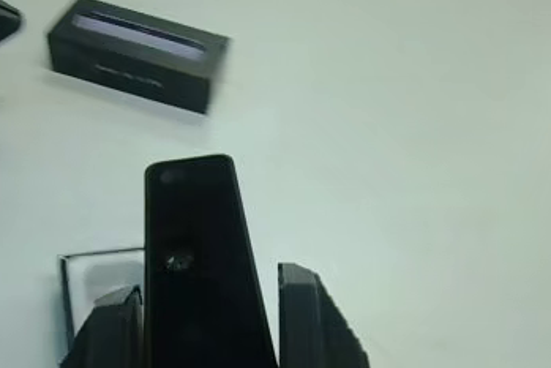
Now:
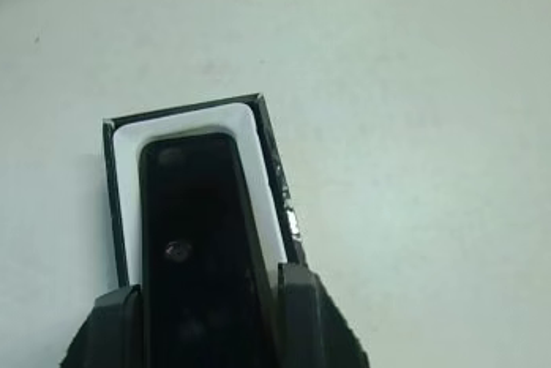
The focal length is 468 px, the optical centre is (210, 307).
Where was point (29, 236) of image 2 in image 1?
[1, 329]
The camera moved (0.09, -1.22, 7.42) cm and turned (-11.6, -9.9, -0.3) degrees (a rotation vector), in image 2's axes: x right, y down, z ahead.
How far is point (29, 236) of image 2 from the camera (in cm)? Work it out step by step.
In image 1: (1, 329)
Lens distortion: small
Corrected for the turn = (1, 329) rotated by (11.6, 9.9, 0.3) degrees = (91, 234)
Shift in x = 91 - 29 = 62 px
Pixels from centre = 91 - 210 = -119 px
Depth = (focal length * move right - pixels from centre * move ahead) / shift = (468 * 0.09 - (-119) * 7.42) / 62 = (42.12 - (-882.98)) / 62 = 925.1 / 62 = 14.9 cm
